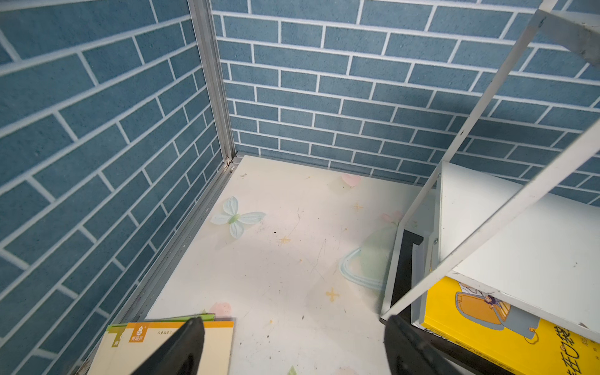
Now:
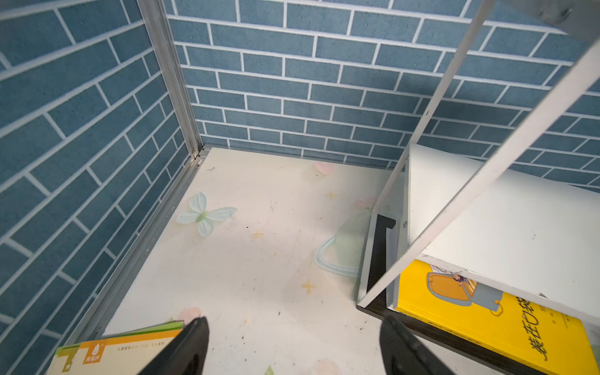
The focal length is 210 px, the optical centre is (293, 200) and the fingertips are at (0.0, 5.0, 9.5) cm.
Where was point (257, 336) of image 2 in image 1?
[281, 336]
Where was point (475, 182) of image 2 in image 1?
[512, 205]
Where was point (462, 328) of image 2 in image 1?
[493, 352]
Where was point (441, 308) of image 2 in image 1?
[470, 329]
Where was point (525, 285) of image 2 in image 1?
[564, 313]
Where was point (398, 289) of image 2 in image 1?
[425, 305]
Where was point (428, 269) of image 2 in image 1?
[457, 288]
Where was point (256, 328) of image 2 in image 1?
[280, 329]
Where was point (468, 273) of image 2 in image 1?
[501, 295]
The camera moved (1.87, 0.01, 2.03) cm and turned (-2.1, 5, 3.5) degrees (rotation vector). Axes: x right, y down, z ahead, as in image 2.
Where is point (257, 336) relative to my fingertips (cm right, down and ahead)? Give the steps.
Same point in image 1: (281, 336)
Lens distortion: small
Without the rotation = (281, 336) rotated by (2.1, -5, -3.5) degrees = (271, 327)
Disparity in x = 271 − 257 = 14 px
Pixels from centre = 271 − 293 = -22 px
Depth = (focal length × move right − pixels from centre × move ahead) ÷ disparity = (210 × 1.87 − (-22) × 2.03) ÷ 14 = (392.7 − (-44.66)) ÷ 14 = 437.36 ÷ 14 = 31.2 cm
Right of the camera ≈ -5.4 cm
Down from the camera ≈ 18.8 cm
Offset = (right, down, depth) − fingertips = (-5.4, 18.8, 31.2) − (0.0, 5.0, 9.5) = (-5.4, 13.8, 21.7) cm
Between the fingers? no
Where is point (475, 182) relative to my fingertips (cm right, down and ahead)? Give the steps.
Same point in image 1: (512, 205)
Lens distortion: small
Without the rotation = (512, 205) rotated by (2.1, -5, -3.5) degrees = (477, 185)
Disparity in y = 185 − 182 = 3 px, too small to triangulate
Depth ≈ 14.3 cm
Right of the camera ≈ 12.5 cm
Down from the camera ≈ -1.1 cm
Offset = (right, down, depth) − fingertips = (12.5, -1.1, 14.3) − (0.0, 5.0, 9.5) = (12.5, -6.1, 4.8) cm
Between the fingers? no
